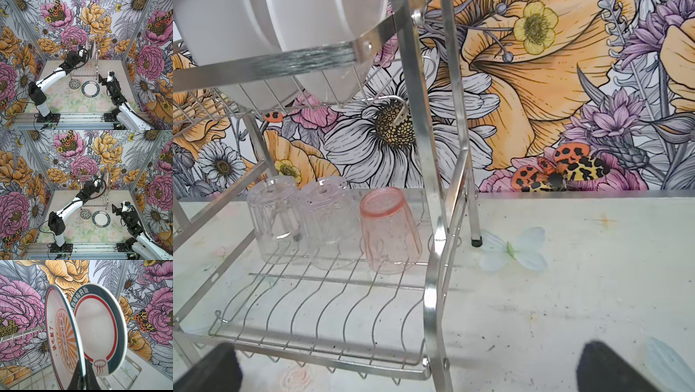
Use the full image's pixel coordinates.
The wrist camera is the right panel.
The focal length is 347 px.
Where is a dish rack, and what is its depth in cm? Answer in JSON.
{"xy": [298, 57], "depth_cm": 18.1}
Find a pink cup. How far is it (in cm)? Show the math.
Location: (389, 229)
Edges: (362, 239), (414, 222)
Apparent size = √((414 − 362)² + (239 − 222)²) = 55 px
True size ≈ 6.4 cm
Distance = focal length × true size / apparent size = 347 × 6.4 / 55 = 40.4 cm
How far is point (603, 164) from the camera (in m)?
0.57
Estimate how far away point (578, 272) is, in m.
0.44
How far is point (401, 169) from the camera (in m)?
0.67
